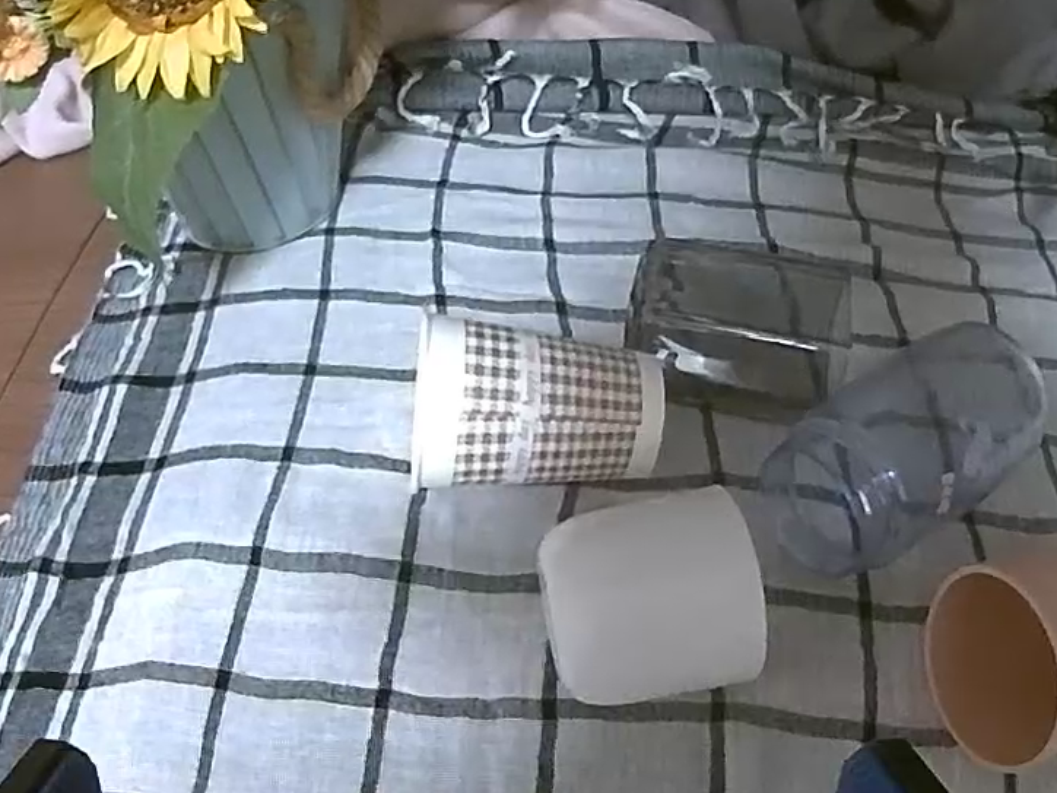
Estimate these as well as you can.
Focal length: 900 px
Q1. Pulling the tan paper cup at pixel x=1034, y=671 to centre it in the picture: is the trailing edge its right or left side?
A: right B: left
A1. A

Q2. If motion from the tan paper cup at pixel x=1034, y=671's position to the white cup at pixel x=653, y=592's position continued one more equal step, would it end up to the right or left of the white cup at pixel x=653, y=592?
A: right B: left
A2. B

